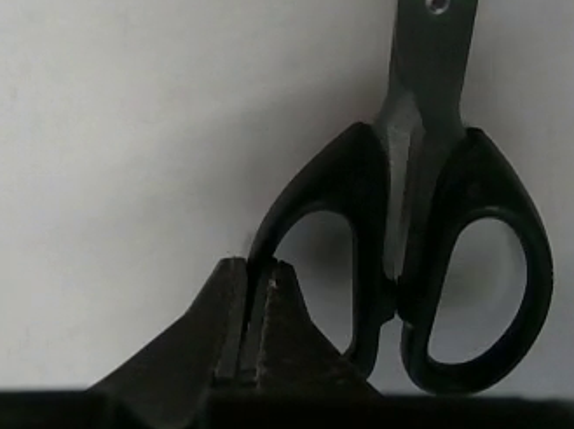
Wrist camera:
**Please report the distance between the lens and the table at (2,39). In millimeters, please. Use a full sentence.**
In camera coordinates, the table at (2,39) has a depth of 137 mm.

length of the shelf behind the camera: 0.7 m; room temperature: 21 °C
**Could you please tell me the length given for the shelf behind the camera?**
The shelf behind the camera is given as 0.7 m long.

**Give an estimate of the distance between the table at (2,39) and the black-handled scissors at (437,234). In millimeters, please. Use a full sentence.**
As the crow flies, the table at (2,39) to the black-handled scissors at (437,234) is 97 mm.

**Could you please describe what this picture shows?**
A pair of scissors with black handles lies on a plain pale surface, with the dark jaws of a gripper at one of its handles.

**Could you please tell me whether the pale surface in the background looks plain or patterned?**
Plain, with soft shadows

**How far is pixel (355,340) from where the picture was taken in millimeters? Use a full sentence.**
Pixel (355,340) has a depth from the camera of 155 mm.

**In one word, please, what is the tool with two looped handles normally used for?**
Cutting

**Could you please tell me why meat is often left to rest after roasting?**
Resting lets the juices settle back through the meat, so it stays moist when carved.

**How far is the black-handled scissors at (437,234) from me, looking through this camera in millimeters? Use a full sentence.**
The distance between the lens and the black-handled scissors at (437,234) is 140 mm.

